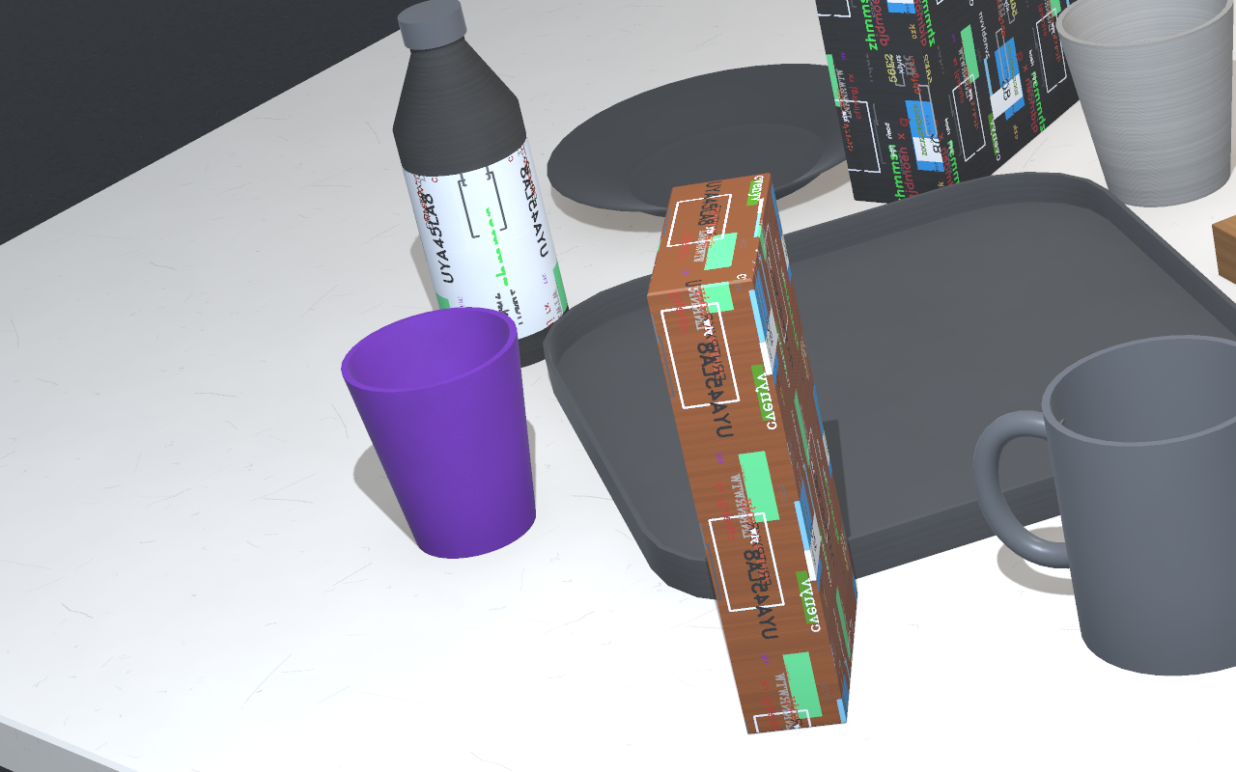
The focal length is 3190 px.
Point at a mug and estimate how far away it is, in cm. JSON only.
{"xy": [1137, 499], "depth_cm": 113.8}
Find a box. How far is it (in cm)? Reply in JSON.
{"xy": [755, 452], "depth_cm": 113.8}
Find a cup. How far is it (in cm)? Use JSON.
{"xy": [1155, 94], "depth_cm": 149.5}
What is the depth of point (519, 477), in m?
1.36
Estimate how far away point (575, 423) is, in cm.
144.0
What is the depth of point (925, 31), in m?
1.54
